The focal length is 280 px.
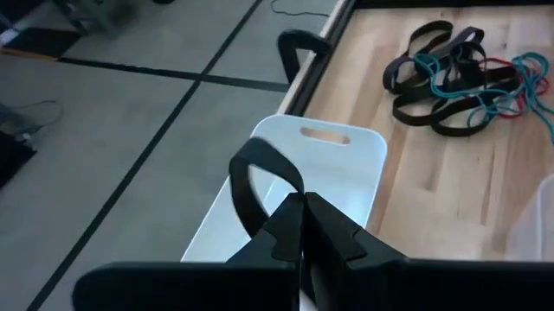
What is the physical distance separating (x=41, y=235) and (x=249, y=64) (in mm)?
1673

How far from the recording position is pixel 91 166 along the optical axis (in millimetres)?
1856

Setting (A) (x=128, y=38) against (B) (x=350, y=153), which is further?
(A) (x=128, y=38)

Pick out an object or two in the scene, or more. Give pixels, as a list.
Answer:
- black rubber band (241,183)

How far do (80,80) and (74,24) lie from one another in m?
0.905

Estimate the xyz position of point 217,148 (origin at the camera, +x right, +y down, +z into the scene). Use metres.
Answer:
(-0.351, -0.058, 1.611)

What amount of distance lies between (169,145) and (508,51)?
66.65 inches

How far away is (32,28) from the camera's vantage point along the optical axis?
3.600 meters

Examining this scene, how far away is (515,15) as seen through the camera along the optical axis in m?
0.390

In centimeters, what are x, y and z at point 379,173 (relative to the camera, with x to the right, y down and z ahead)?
(9.2, 1.4, 25.7)

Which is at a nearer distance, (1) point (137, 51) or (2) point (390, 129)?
(2) point (390, 129)

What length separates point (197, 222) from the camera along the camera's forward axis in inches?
54.61

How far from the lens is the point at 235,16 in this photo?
7.749 feet

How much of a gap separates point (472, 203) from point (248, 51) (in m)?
1.977

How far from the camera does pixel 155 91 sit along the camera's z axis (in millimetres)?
2104

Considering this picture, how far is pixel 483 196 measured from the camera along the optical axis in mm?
279

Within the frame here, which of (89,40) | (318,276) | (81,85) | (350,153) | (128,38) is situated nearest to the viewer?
(318,276)

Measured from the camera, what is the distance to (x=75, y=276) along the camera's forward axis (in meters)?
1.435
